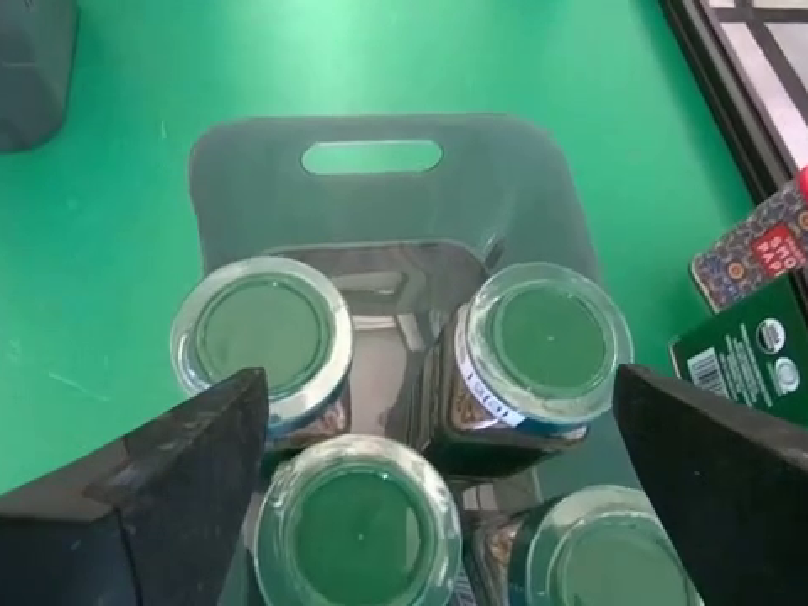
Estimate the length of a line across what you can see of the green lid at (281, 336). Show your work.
Real size ~ 3.2 cm
Opposite edges: (202, 316), (328, 348)
Apparent size = sqrt((328 - 202)**2 + (348 - 316)**2) = 130 px
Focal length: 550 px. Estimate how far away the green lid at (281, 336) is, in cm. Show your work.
Depth = focal length * real size / apparent size = 550 * 3.2 / 130 = 13.5 cm
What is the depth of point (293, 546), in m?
0.114
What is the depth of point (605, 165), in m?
0.318
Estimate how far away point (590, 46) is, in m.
0.360
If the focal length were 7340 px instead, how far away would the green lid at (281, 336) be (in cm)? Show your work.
Depth = focal length * real size / apparent size = 7340 * 3.2 / 130 = 180.7 cm
